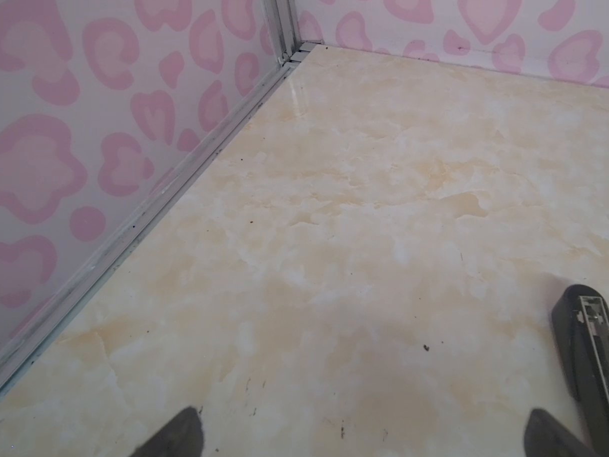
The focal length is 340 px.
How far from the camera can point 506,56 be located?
409mm

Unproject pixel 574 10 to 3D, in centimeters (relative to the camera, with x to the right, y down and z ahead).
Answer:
(30.7, -23.4, 34.1)

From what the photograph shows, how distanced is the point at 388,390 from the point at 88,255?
0.342 m

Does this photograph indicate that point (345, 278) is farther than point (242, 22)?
No

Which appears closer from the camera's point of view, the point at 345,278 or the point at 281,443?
the point at 281,443

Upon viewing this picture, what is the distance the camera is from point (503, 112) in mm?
350

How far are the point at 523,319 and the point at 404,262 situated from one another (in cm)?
9.6

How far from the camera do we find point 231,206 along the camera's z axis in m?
0.341

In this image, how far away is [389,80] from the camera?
1.384ft

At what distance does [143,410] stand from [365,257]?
0.606 feet

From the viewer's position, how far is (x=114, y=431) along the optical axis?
24.0 cm

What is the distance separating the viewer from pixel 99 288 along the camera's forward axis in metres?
0.316

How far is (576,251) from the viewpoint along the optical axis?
23.9 centimetres

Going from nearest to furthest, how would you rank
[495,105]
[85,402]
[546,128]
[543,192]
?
[85,402]
[543,192]
[546,128]
[495,105]

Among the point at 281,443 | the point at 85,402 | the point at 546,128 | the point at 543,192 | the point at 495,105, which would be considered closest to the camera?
the point at 281,443

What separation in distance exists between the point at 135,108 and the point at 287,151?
0.168m

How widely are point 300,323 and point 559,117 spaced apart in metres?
0.343

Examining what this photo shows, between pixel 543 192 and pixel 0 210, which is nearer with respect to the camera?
pixel 543 192

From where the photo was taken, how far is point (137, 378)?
0.258 metres

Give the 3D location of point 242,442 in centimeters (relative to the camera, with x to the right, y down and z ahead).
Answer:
(-3.7, 12.5, 21.7)

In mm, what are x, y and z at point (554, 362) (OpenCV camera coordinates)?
(167, 84, 198)

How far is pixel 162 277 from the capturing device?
0.307m

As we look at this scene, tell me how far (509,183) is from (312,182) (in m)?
0.191
